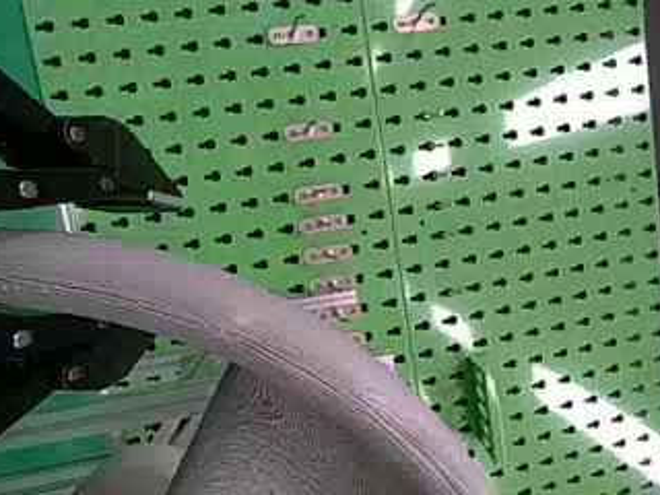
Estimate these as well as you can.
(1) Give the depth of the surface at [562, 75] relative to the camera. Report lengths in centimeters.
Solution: approximately 74.7 centimeters
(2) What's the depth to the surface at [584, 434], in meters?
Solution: approximately 0.800 meters
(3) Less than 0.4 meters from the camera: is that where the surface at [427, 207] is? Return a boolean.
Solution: false
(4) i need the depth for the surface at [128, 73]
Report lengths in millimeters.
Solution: approximately 695 millimeters
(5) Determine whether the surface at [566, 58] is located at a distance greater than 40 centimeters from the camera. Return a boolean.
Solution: true
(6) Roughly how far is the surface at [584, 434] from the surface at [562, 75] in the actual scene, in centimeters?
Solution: approximately 65.9 centimeters
